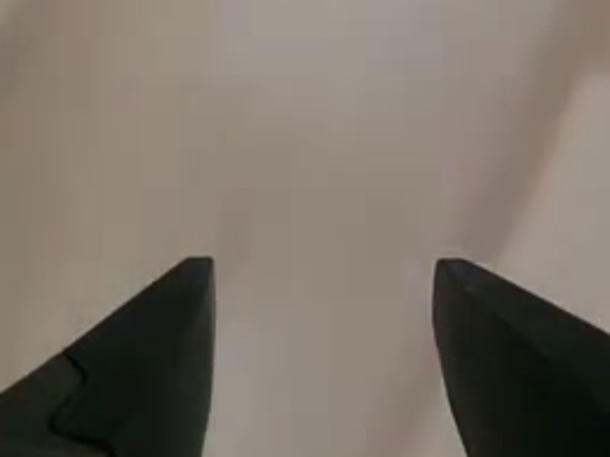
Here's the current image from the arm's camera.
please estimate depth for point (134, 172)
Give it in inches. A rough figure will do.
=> 7 inches, roughly.
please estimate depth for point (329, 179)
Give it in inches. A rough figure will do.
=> 8 inches, roughly.
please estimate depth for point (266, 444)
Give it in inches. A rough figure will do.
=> 8 inches, roughly.
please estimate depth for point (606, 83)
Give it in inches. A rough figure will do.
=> 8 inches, roughly.
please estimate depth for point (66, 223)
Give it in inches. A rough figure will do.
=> 7 inches, roughly.
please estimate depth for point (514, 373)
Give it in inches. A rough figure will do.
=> 3 inches, roughly.
